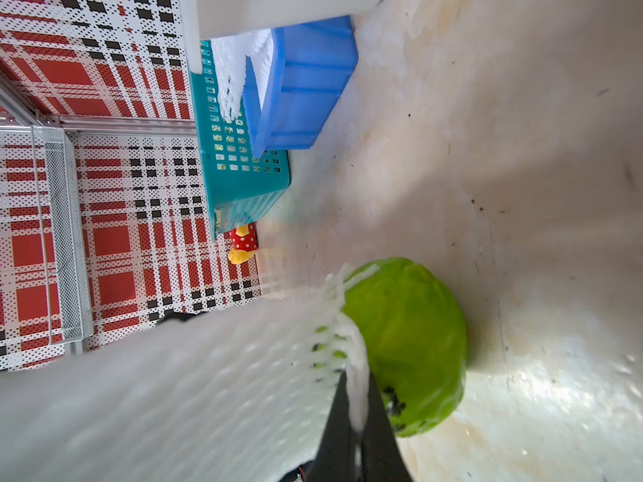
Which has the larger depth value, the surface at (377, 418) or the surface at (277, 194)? surface at (277, 194)
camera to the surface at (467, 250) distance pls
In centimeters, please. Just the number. 12.2
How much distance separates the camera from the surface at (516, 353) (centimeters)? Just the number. 10.6
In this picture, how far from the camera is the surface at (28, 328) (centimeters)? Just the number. 68.1
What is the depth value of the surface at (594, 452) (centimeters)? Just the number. 8.5
